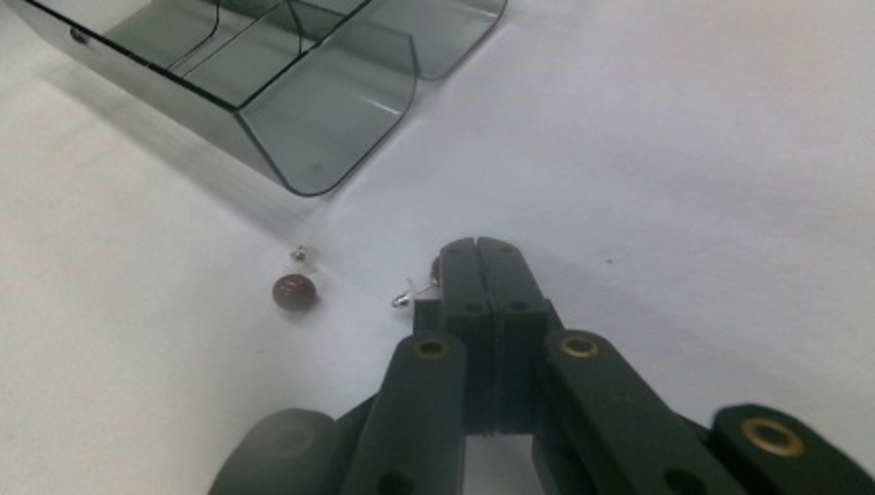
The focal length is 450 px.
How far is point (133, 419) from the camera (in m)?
0.118
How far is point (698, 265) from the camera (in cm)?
11.4
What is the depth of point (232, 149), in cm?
14.4
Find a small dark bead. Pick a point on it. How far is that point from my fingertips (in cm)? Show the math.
Where the fingertips would meet: at (472, 273), depth ~ 11.2 cm
Small dark bead: at (294, 287), depth ~ 11.9 cm
Forward = object depth - fingertip depth = 11.9 - 11.2 = 0.7 cm
Right of the fingertips ~ -4.7 cm
Down from the fingertips ~ 0.4 cm
Distance = sqrt(forward**2 + right**2 + down**2) = sqrt(0.7**2 + (-4.7)**2 + 0.4**2) = 4.8 cm
